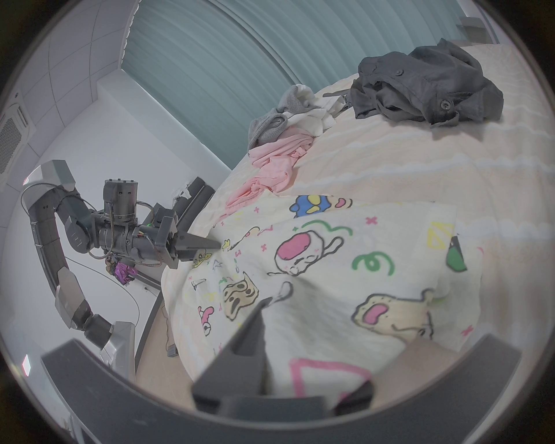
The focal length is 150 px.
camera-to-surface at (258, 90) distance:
116.0 cm
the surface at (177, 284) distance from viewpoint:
34.8 cm
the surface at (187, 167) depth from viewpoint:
184.9 cm
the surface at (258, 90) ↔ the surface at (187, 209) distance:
164.5 cm
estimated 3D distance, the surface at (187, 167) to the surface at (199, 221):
175.1 cm
